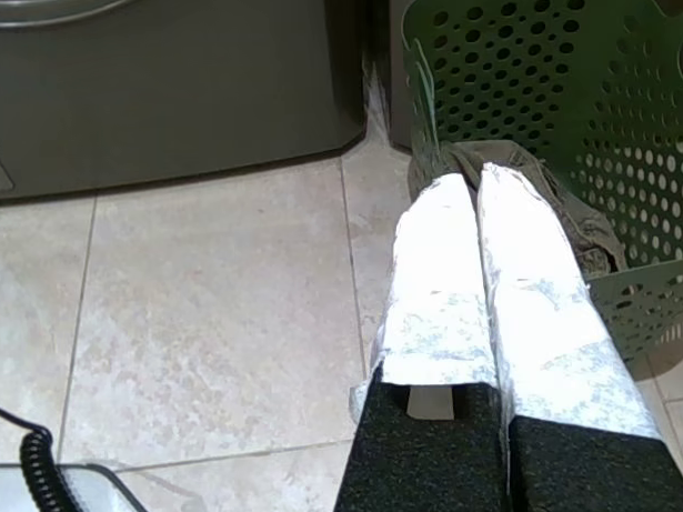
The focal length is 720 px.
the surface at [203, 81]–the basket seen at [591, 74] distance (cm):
48.0
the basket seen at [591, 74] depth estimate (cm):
85.1
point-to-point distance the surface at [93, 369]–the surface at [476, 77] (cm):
58.2
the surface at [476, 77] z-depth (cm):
85.8
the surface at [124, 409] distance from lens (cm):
86.4
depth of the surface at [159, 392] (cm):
87.1
